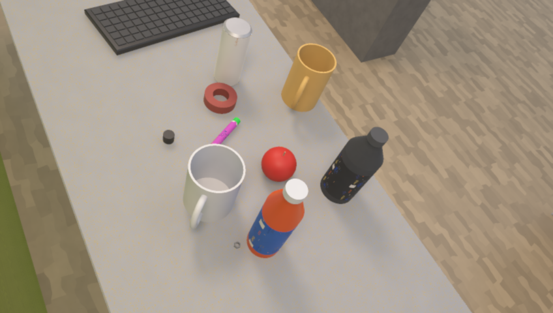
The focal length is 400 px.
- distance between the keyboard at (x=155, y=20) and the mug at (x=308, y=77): 35.4 cm
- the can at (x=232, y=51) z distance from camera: 73.4 cm
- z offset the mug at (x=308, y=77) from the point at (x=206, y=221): 10.5 cm
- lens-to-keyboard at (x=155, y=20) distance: 84.2 cm
